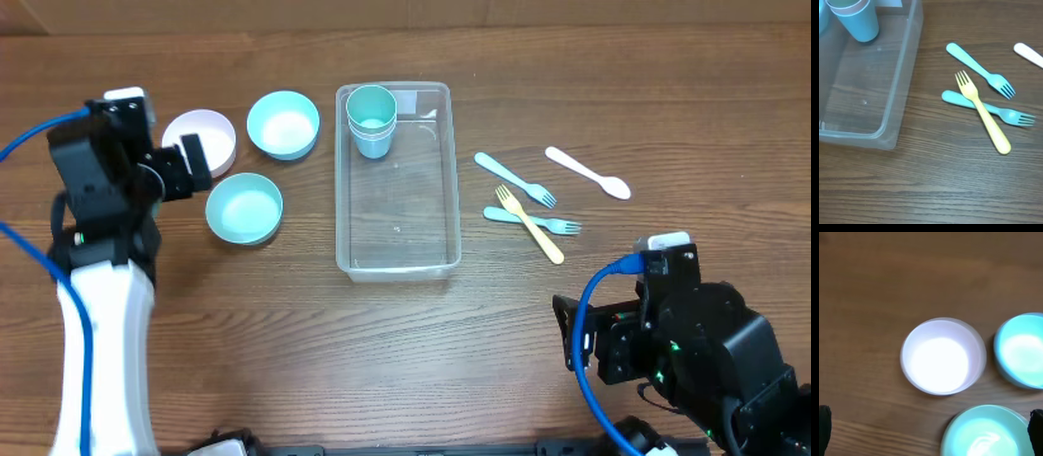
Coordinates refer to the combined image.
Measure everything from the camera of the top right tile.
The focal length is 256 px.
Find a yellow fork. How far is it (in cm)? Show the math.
Pixel: (982, 112)
Edge pixels: (958, 72), (1007, 154)
Size in the image = sqrt((1007 - 958)^2 + (154 - 72)^2) = 96 px
Physical size: about 16.7 cm
Depth = focal length * physical size / size in the image = 256 * 16.7 / 96 = 44.5 cm
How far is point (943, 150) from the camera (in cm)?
42.5
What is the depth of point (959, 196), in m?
0.398
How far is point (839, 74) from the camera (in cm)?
51.3
